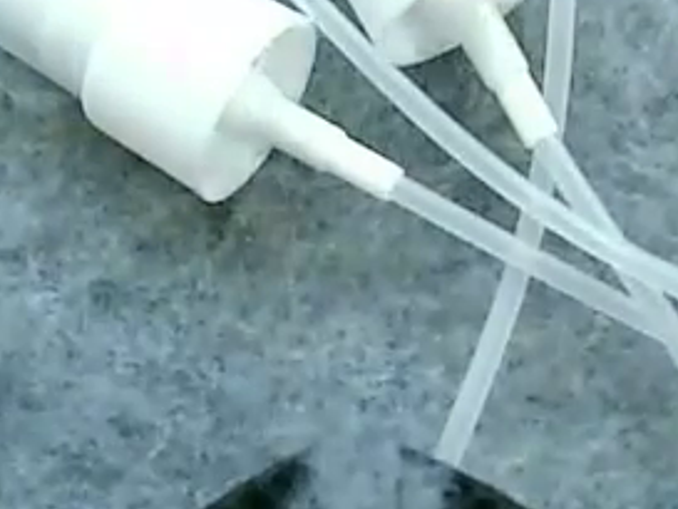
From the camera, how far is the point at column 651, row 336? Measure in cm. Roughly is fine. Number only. 13
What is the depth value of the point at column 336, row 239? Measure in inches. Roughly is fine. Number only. 5
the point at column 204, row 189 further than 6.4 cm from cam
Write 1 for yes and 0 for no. 1
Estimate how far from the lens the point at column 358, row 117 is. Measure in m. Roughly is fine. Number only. 0.14
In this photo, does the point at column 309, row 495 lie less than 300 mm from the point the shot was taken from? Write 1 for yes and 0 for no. 1
